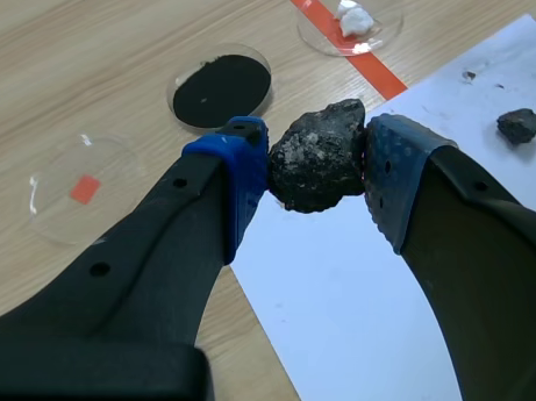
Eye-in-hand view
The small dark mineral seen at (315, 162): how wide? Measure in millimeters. The small dark mineral seen at (315, 162) has a width of 27 mm.
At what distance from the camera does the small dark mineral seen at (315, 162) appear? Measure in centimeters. In this image, the depth of the small dark mineral seen at (315, 162) is roughly 13.1 cm.
